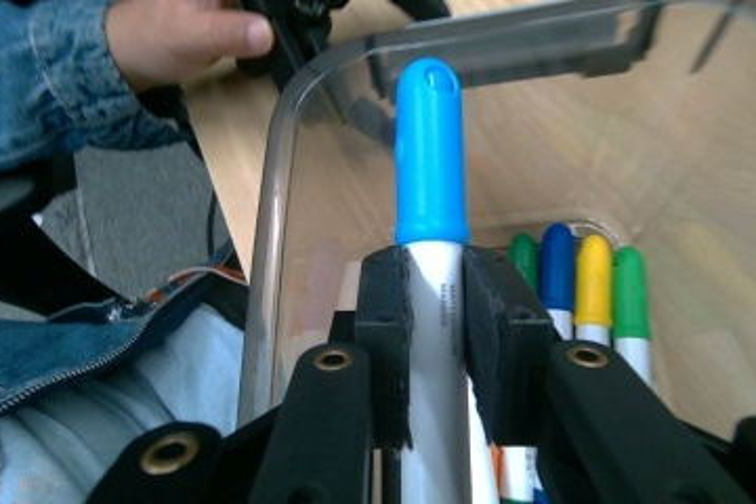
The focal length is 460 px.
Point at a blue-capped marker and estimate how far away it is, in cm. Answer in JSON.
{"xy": [559, 246], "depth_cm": 22.9}
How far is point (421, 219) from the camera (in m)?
0.105
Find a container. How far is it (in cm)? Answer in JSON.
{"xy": [658, 150], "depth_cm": 19.3}
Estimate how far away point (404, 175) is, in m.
0.114
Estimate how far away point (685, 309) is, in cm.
22.2
